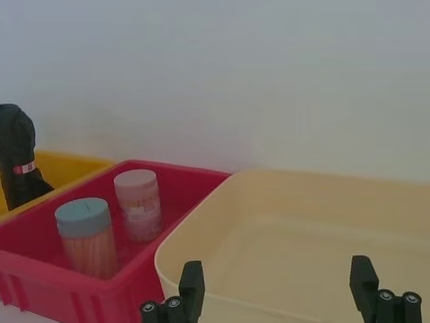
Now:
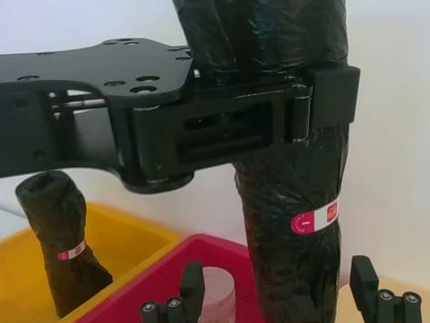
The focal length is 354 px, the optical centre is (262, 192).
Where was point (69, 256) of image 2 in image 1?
[23, 170]
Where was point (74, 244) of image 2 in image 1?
[27, 161]
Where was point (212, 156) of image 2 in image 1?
moved
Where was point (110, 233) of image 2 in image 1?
[55, 171]
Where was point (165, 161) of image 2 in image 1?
moved
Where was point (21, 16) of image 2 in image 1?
out of view
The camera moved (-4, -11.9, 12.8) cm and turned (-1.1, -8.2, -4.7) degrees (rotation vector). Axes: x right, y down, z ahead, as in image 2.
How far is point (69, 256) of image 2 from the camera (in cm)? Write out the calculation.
Match in image 1: (23, 170)
Lens distortion: small
Without the rotation = (23, 170) rotated by (1.1, 8.2, 4.7) degrees = (93, 149)
Disparity in y = 149 - 256 = -107 px
Pixels from centre = 149 - 192 = -43 px
Depth = (focal length · move down - pixels from centre · move ahead) / disparity = (354 · (-11.9) - (-43) · 12.8) / (-107) = (-4212.6 - (-550.4)) / (-107) = -3662.2 / (-107) = 34.2 cm
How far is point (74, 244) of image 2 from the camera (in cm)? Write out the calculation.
Match in image 1: (27, 161)
Lens distortion: small
Without the rotation = (27, 161) rotated by (1.1, 8.2, 4.7) degrees = (97, 141)
Disparity in y = 141 - 244 = -103 px
Pixels from centre = 141 - 192 = -51 px
Depth = (focal length · move down - pixels from centre · move ahead) / disparity = (354 · (-11.9) - (-51) · 12.8) / (-103) = (-4212.6 - (-652.8)) / (-103) = -3559.8 / (-103) = 34.6 cm
